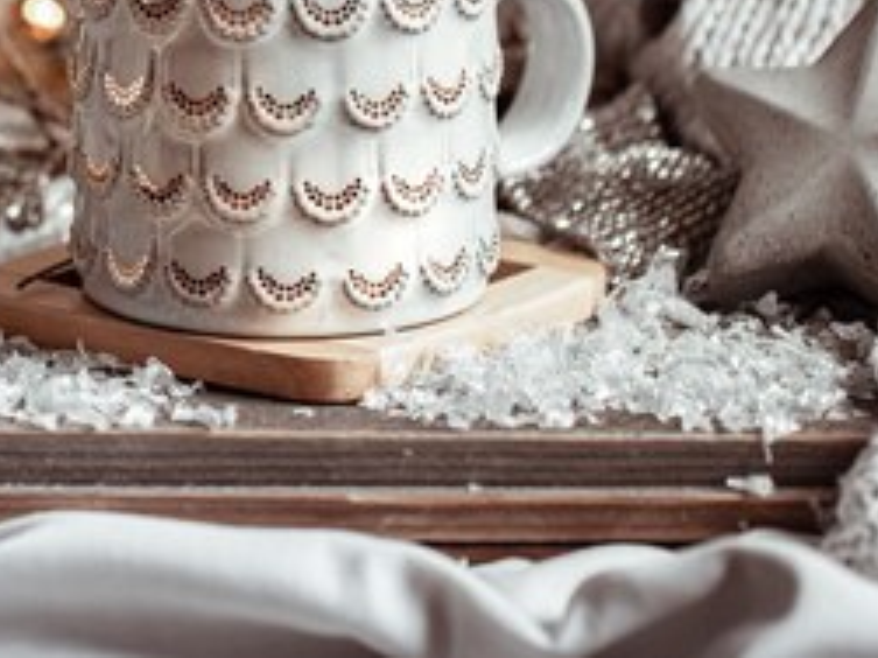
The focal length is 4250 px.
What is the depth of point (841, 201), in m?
0.91
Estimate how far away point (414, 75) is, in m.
0.87
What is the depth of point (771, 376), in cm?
87.5
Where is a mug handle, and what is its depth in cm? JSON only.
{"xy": [547, 68], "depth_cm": 91.8}
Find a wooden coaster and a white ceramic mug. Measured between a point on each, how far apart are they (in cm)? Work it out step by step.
Wooden coaster: pixel (285, 362), depth ≈ 85.8 cm
White ceramic mug: pixel (299, 92), depth ≈ 86.2 cm
Gap across the image ≈ 5.4 cm
Depth gap = 86.2 − 85.8 = 0.4 cm
Straight-line distance = √(gap across the image² + depth gap²) = √(5.4² + 0.4²) = 5.4 cm
